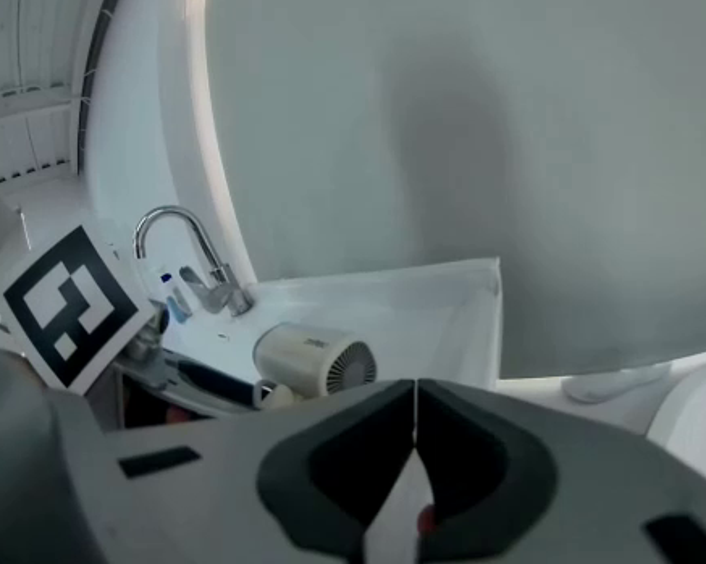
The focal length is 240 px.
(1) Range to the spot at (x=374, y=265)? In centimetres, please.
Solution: Around 55 centimetres
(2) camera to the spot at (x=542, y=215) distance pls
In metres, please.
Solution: Around 0.32 metres
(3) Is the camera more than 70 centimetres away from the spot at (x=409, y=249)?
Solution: No
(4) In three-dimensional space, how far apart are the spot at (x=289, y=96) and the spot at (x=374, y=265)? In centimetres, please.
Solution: Around 44 centimetres
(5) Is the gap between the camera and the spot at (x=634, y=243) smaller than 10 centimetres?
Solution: No
